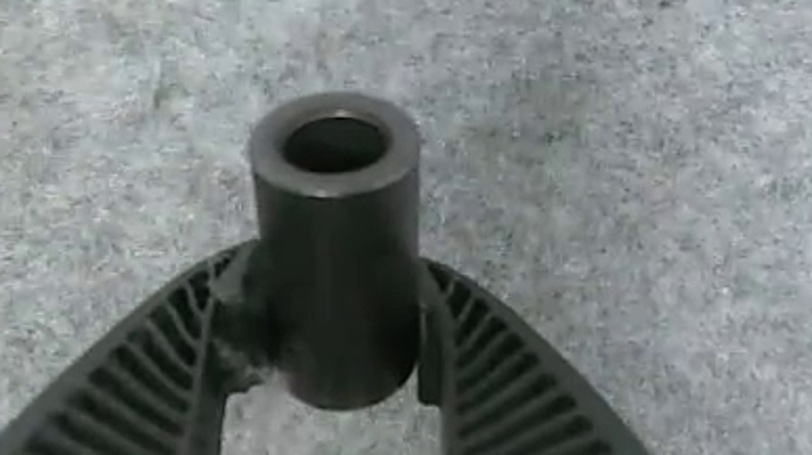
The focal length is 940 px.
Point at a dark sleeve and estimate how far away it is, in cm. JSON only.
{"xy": [336, 225], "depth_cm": 10.9}
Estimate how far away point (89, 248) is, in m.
0.251
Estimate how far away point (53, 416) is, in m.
0.093
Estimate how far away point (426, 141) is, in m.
0.267
